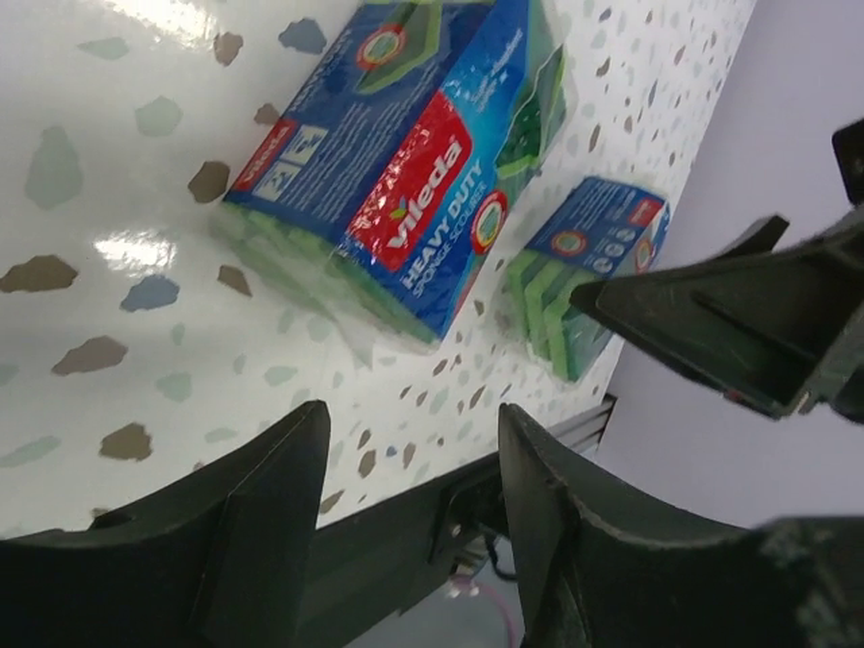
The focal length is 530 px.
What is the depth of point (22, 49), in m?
0.127
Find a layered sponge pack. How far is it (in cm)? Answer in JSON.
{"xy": [373, 199], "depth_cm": 14.9}
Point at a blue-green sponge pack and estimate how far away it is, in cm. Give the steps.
Position in the image: (608, 230)
Opposite edges: (532, 349), (626, 183)
Size in the image = √((626 - 532)² + (349 - 183)²) = 191 px
Actual size ≈ 14.0 cm
Depth = focal length × actual size / size in the image = 530 × 14.0 / 191 = 38.8 cm
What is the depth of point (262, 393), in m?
0.227
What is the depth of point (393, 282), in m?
0.168
